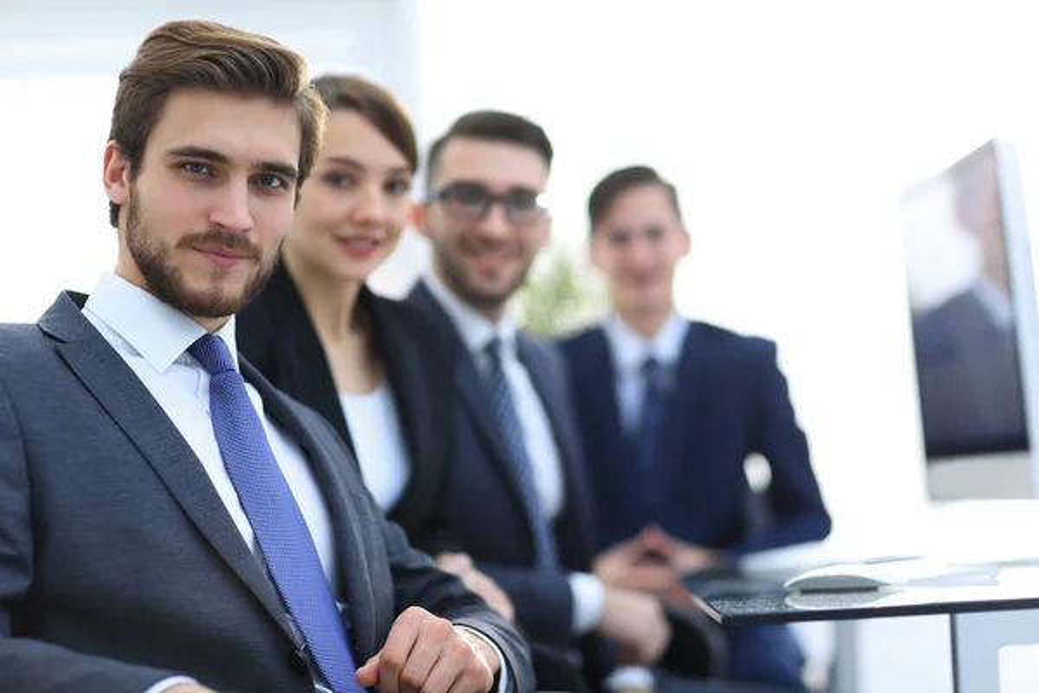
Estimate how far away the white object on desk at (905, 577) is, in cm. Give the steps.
Opposite edges: (786, 582), (998, 572)
Real span ≈ 34.6 cm
Span in pixels = √((998 − 786)² + (582 − 572)²) = 212 px
Focal length ≈ 1130 px
Distance from the camera = focal length × real span / span in pixels = 1130 × 34.6 / 212 = 184.4 cm
